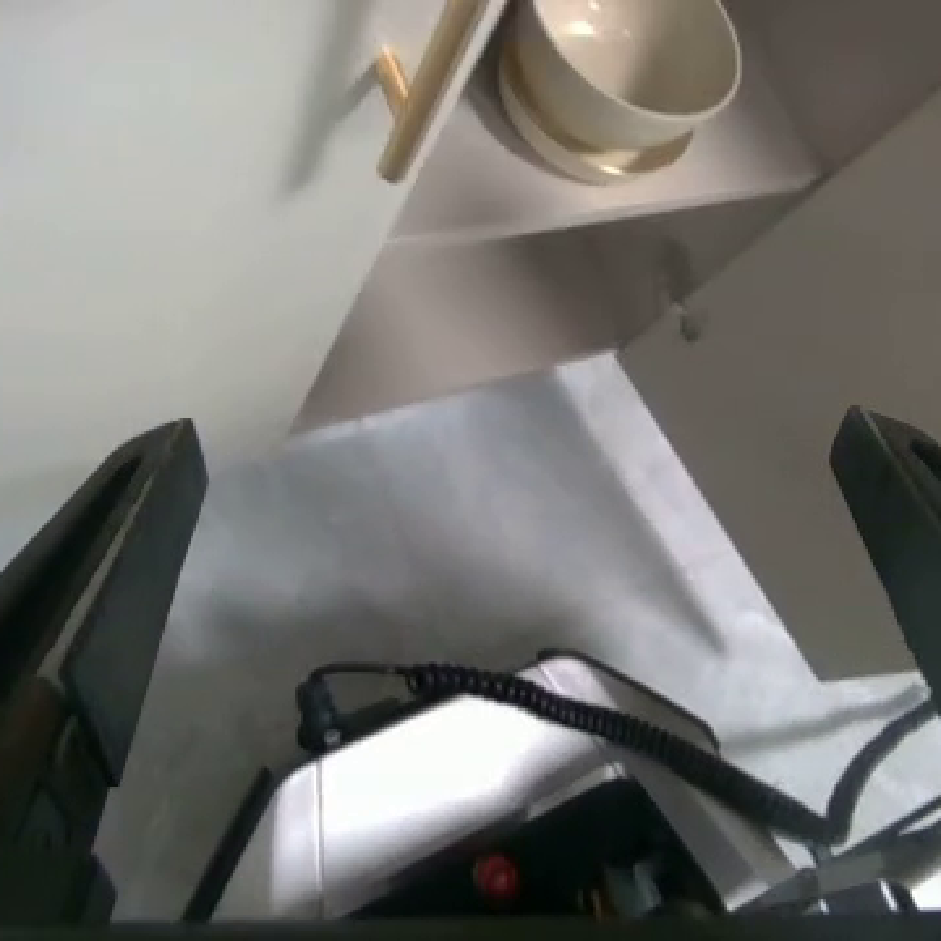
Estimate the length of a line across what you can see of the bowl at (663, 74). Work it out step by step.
Actual span: about 13.5 cm
Endpoints: (524, 74), (741, 74)
Apparent span = 741 - 524 = 217 px
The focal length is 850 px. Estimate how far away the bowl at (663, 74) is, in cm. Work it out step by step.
Distance = focal length * actual span / apparent span = 850 * 13.5 / 217 = 52.9 cm
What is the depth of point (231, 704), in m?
0.763
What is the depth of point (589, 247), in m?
0.863
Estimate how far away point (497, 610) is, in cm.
87.0
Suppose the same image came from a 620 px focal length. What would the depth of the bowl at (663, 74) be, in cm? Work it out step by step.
Distance = focal length * actual span / apparent span = 620 * 13.5 / 217 = 38.6 cm
